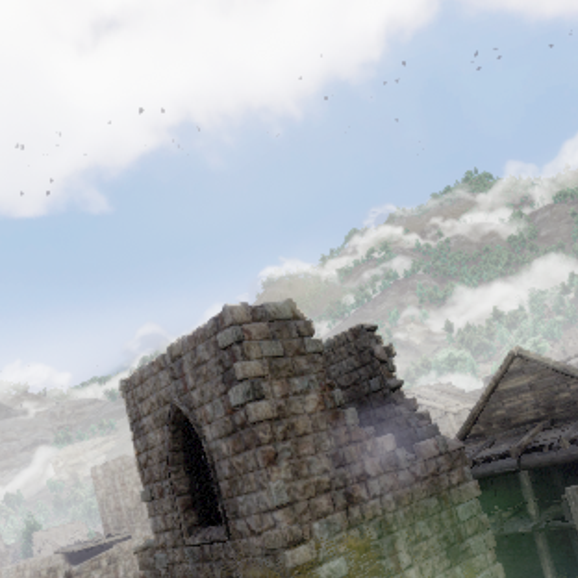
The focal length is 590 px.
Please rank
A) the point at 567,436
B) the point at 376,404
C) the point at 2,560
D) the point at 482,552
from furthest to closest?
the point at 2,560, the point at 567,436, the point at 376,404, the point at 482,552

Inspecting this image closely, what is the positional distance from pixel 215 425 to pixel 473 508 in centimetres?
671

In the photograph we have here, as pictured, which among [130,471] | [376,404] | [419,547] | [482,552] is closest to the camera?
[419,547]

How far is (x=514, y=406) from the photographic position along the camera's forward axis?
22925 millimetres

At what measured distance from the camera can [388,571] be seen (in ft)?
38.5

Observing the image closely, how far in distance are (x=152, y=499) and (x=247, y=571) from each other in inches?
170

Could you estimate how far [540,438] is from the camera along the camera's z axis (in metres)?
20.4

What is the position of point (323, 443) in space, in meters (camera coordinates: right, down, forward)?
(0.76, 3.34, 12.10)

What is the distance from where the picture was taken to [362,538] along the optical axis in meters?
11.7

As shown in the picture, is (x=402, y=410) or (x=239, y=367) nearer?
(x=239, y=367)

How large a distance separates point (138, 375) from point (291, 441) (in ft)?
18.2

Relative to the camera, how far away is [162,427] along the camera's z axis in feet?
47.9

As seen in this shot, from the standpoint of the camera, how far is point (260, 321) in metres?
12.4

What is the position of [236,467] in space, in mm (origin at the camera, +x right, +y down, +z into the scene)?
(-1041, 3785, 11997)

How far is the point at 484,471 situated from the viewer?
21.1m

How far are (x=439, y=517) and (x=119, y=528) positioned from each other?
4075cm

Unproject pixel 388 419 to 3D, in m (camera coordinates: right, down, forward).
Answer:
(2.83, 3.80, 16.12)

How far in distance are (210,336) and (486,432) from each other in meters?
16.0

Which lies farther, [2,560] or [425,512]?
[2,560]

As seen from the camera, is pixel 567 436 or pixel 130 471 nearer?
pixel 567 436

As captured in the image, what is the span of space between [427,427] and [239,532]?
5.79 meters

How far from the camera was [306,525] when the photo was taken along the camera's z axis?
11115 millimetres

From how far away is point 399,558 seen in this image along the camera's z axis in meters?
12.0
